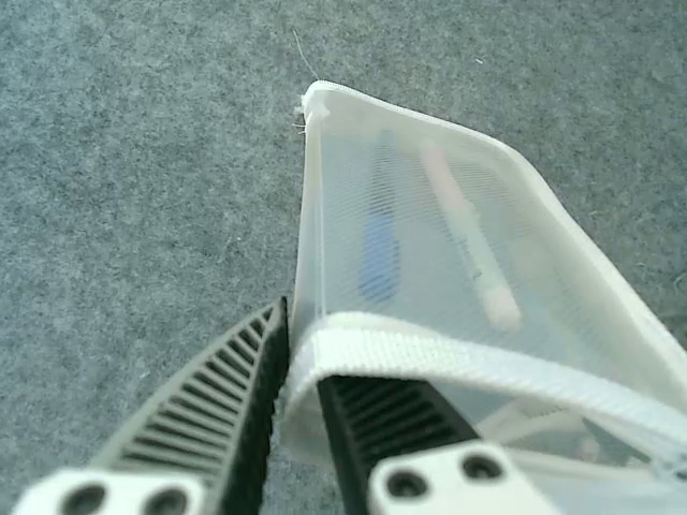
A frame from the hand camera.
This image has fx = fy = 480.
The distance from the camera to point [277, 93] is 25.2 centimetres.
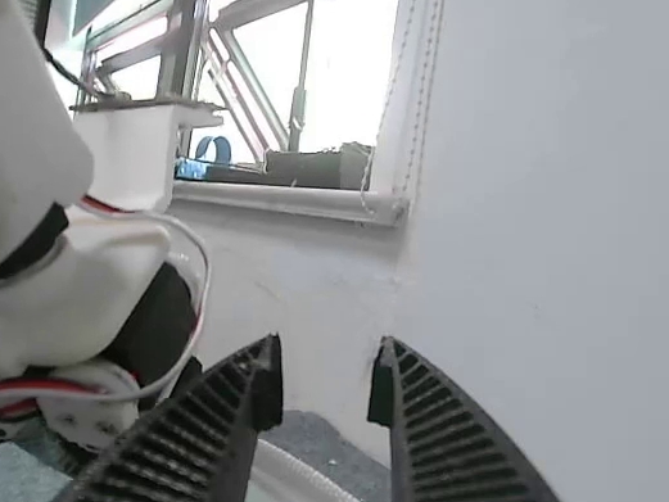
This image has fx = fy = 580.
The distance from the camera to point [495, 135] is 50.7 centimetres.
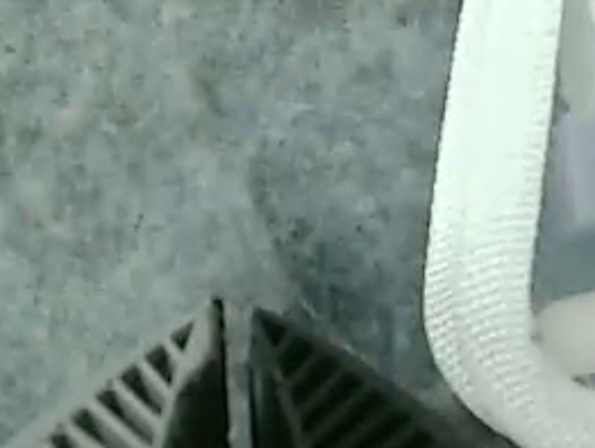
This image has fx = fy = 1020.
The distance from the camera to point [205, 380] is 12.2 centimetres.
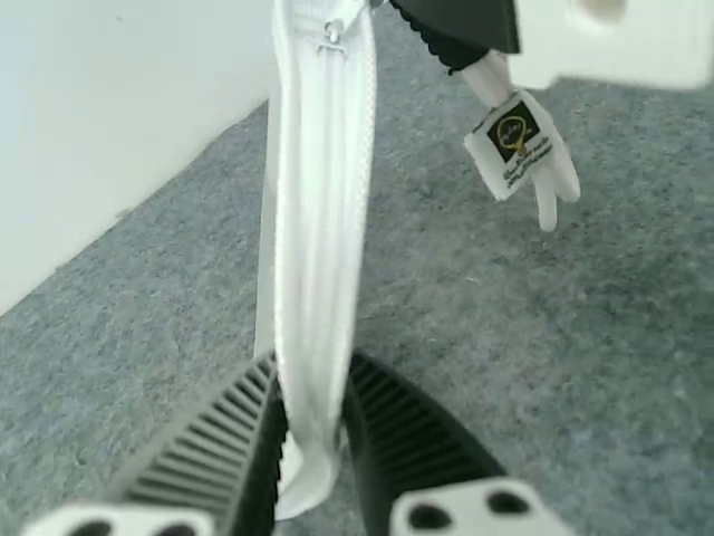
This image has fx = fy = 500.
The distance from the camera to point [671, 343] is 22.8 centimetres.
